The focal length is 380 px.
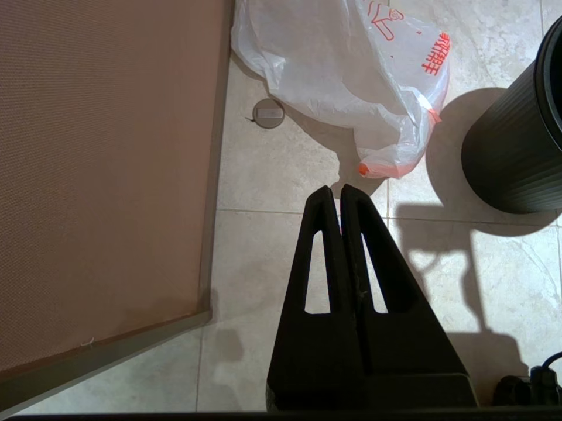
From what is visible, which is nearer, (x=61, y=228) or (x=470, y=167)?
(x=61, y=228)

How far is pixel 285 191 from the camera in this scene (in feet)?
2.214

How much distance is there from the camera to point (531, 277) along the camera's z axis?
0.624m

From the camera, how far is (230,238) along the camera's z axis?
0.660 meters

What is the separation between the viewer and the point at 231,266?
65.0 cm

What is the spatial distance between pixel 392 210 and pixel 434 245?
0.305ft

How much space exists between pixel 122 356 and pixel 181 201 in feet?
0.680

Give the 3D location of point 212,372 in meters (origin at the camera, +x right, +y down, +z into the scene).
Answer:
(-0.112, 0.264, 0.616)

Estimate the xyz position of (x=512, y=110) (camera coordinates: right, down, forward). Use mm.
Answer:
(298, -129, 474)

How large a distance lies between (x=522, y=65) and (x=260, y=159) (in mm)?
554

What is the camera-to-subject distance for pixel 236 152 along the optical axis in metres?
0.695

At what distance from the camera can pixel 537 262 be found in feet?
2.061

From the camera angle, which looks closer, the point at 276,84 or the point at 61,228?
the point at 61,228

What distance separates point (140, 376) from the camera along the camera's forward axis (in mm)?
618

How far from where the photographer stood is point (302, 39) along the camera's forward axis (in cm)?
63.0

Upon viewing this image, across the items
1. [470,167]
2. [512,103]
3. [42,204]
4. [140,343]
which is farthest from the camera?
[470,167]

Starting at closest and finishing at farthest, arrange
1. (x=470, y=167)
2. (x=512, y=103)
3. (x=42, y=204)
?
(x=42, y=204), (x=512, y=103), (x=470, y=167)

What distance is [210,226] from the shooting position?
642 mm

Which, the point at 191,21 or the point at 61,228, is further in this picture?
the point at 191,21

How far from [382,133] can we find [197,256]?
32.1 centimetres

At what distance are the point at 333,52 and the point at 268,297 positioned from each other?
0.406 m

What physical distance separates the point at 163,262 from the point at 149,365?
272 millimetres

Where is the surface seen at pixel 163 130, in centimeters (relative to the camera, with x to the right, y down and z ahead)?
(-13.1, -8.8, 42.8)
